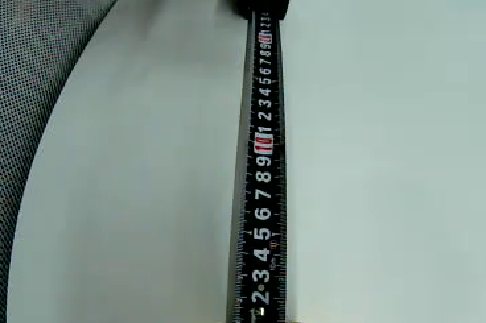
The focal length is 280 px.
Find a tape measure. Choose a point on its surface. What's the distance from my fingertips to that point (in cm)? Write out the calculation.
Where the fingertips would meet: at (268, 313), depth ≈ 12.5 cm
Tape measure: at (260, 247), depth ≈ 12.1 cm
Ahead = object depth − fingertip depth = 12.1 − 12.5 = -0.4 cm
Right of the fingertips ≈ -0.4 cm
Down from the fingertips ≈ -3.5 cm
Straight-line distance = √(ahead² + right² + down²) = √((-0.4)² + (-0.4)² + (-3.5)²) = 3.5 cm
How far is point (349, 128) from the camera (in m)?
0.164
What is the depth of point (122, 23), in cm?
21.8
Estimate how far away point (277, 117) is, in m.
0.152
